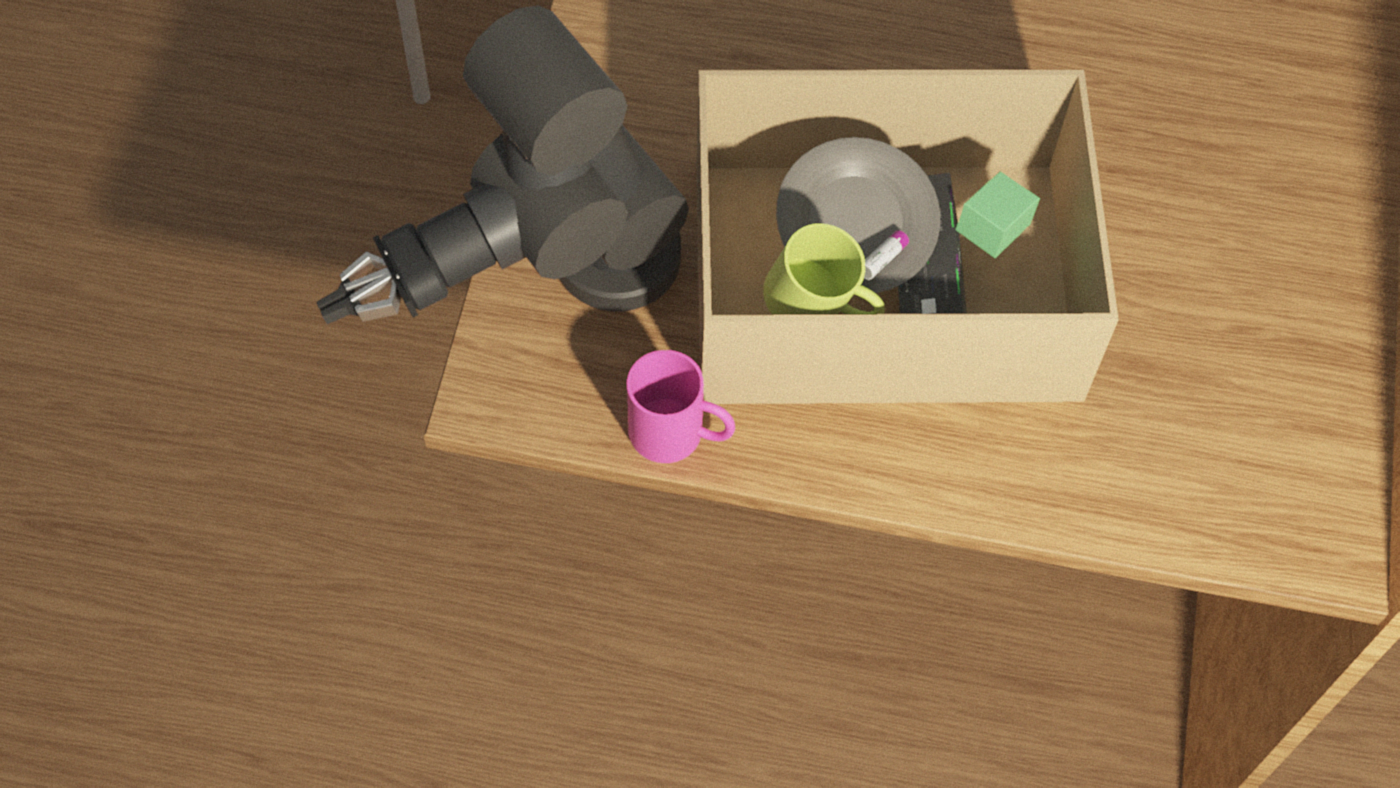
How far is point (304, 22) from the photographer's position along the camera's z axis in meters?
3.339

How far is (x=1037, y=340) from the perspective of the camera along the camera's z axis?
1.906m

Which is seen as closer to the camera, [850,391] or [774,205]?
[850,391]

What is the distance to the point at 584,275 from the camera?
6.697ft

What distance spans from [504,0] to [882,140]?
1433 mm

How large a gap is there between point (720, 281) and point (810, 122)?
0.641ft

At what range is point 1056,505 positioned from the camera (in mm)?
1965

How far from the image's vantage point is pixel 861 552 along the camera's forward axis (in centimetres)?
289.3

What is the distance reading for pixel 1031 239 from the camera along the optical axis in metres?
2.112

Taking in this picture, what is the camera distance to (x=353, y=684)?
9.119ft

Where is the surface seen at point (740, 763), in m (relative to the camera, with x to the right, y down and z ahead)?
(0.057, 0.522, 2.736)

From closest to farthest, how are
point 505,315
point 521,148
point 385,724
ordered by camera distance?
point 521,148, point 505,315, point 385,724

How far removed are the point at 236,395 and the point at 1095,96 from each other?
1448 mm

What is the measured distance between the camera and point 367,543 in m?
2.883

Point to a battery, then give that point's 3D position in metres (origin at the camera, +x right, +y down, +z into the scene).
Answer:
[885, 253], at (0.187, -0.142, 1.957)

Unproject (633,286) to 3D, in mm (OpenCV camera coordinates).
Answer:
(-70, -113, 2036)

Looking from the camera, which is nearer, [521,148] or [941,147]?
[521,148]

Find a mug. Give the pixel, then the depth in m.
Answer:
(818, 275), 1.958 m

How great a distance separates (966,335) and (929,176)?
0.217m
